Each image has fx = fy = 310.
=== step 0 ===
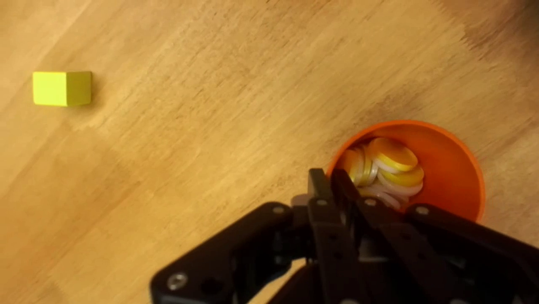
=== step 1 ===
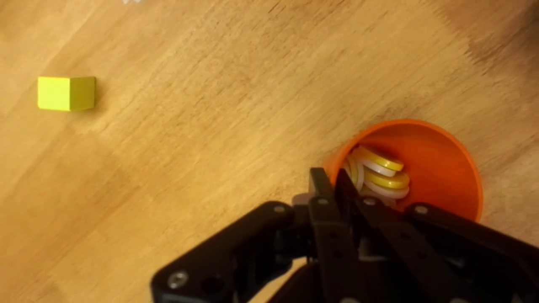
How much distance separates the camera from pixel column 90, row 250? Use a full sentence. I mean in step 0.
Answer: The camera is separated from pixel column 90, row 250 by 12.1in.
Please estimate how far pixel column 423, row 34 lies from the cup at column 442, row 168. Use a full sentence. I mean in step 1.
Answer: The 3D distance between pixel column 423, row 34 and the cup at column 442, row 168 comes to 4.0in.
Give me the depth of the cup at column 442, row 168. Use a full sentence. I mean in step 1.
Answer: The cup at column 442, row 168 is at a depth of 7.3in.
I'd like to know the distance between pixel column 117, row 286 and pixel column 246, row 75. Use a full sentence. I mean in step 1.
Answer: The distance separating pixel column 117, row 286 and pixel column 246, row 75 is roughly 9.6in.
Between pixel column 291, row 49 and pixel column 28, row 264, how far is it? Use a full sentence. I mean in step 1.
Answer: The distance from pixel column 28, row 264 to pixel column 291, row 49 is 13.9in.
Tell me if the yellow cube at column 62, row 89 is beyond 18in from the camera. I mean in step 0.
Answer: No.
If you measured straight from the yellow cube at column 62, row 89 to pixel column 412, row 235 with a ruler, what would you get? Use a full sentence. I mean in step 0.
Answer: Pixel column 412, row 235 lies at a distance from the yellow cube at column 62, row 89 of about 11.3in.
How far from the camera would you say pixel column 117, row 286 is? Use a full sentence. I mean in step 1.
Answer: Pixel column 117, row 286 has a depth from the camera of 12.1in.
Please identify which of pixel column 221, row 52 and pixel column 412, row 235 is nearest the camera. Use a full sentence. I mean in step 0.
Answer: Of the two, pixel column 221, row 52 and pixel column 412, row 235, the one nearest the camera is pixel column 412, row 235.
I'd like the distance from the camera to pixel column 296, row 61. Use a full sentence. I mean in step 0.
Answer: The camera sees pixel column 296, row 61 at a depth of 9.7in.
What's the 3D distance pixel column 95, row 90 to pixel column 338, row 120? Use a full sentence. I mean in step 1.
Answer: The distance from pixel column 95, row 90 to pixel column 338, row 120 is 8.9in.
